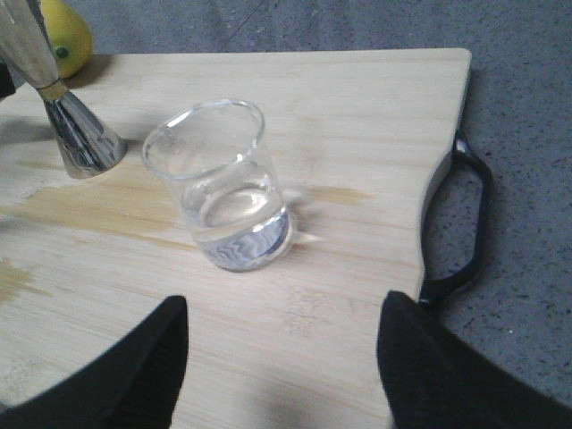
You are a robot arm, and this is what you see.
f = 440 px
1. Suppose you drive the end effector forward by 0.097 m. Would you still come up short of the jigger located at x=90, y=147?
yep
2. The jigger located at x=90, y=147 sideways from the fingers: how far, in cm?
11.6 to the left
